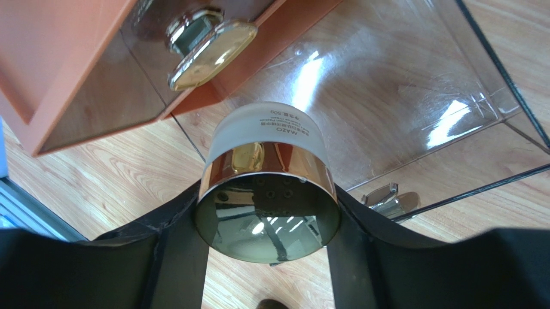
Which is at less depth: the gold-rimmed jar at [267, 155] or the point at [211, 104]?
the gold-rimmed jar at [267, 155]
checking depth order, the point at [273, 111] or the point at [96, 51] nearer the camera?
the point at [96, 51]
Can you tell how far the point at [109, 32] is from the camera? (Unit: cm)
7.6 cm
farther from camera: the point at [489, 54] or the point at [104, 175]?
the point at [104, 175]
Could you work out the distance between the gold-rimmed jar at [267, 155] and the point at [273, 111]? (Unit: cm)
3.0 cm
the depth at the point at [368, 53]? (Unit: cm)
18.4 cm
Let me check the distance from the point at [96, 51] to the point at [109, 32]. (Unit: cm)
0.8 cm
